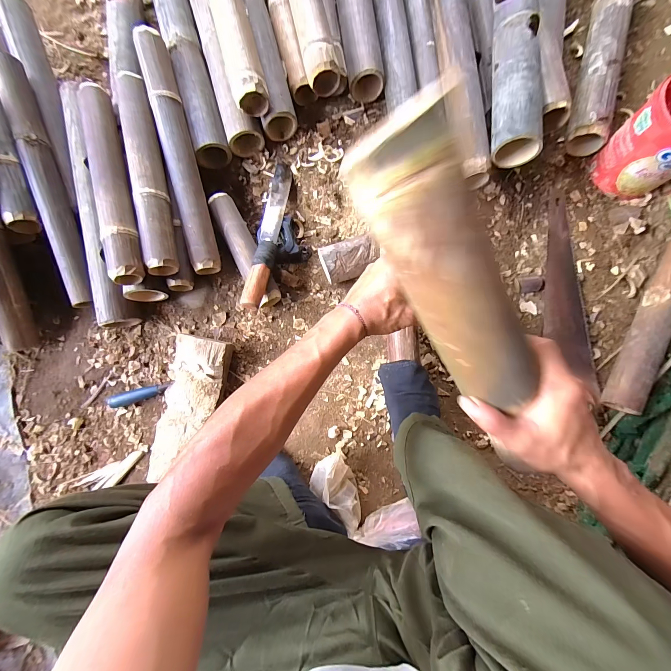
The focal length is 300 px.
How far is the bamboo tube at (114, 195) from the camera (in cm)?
55.5
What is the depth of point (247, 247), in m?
0.587
